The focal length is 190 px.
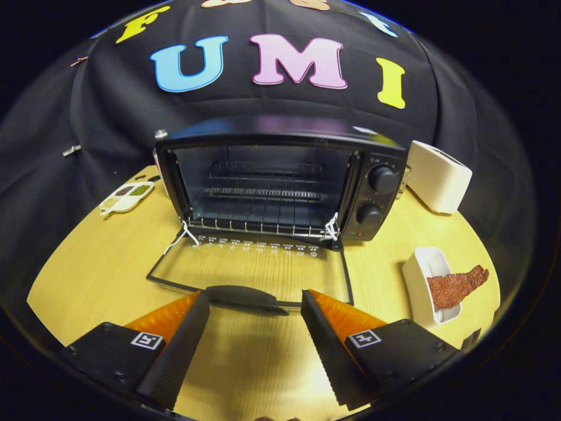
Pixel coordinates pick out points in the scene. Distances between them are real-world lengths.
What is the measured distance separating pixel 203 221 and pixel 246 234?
0.080 meters

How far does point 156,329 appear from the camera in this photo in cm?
6.8

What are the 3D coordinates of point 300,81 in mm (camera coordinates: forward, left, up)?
(557, -98, 552)

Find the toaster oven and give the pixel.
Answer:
[279,176]

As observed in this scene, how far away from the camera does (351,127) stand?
274 millimetres

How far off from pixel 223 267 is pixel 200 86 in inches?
27.93

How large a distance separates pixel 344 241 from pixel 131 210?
500mm

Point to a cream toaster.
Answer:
(437, 176)

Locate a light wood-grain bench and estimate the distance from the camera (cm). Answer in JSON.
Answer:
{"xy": [108, 274], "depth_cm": 22.1}

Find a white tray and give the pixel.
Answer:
(422, 285)

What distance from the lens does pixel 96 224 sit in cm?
33.8

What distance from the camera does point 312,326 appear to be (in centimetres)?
10.5

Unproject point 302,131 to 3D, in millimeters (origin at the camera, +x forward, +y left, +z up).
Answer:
(201, -27, 103)

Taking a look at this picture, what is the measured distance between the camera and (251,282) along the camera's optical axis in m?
0.243

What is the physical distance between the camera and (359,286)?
0.793 ft

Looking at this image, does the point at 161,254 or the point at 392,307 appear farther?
the point at 161,254

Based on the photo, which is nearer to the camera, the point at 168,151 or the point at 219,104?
the point at 168,151

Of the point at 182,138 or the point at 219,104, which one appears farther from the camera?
the point at 219,104

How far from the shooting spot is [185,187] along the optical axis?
0.261m

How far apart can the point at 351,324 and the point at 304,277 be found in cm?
17.1

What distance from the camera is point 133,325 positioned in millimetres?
64
